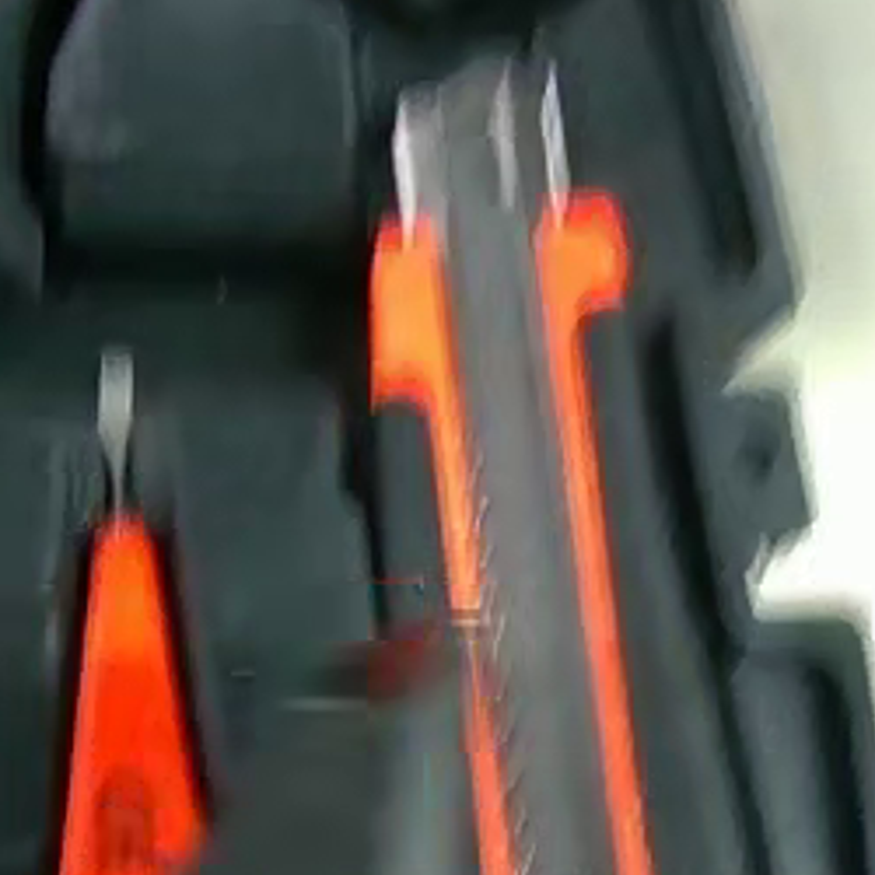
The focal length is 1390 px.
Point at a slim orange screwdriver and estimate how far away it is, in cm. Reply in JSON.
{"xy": [127, 810], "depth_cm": 13.2}
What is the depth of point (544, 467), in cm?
15.0
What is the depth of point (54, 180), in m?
0.15
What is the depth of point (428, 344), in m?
0.15
